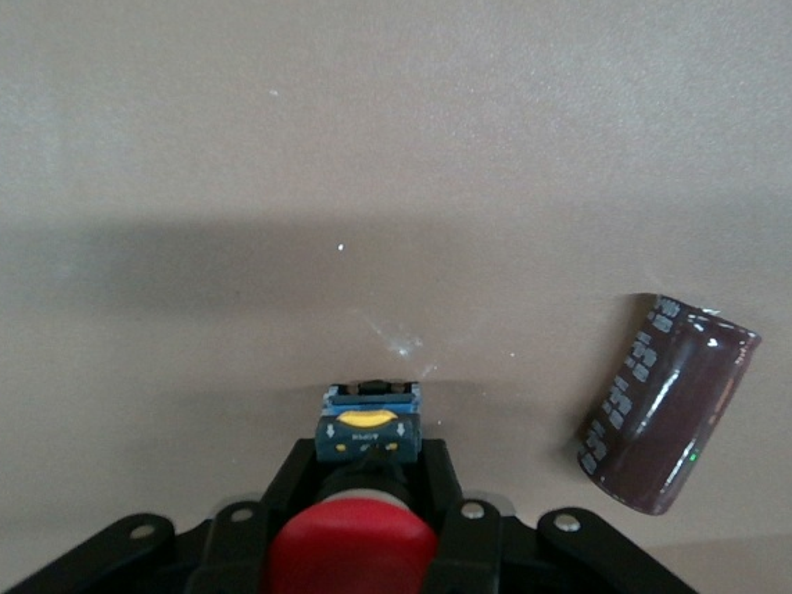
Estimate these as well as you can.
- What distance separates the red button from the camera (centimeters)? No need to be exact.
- 11 cm
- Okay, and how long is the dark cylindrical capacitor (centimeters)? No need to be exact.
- 6 cm
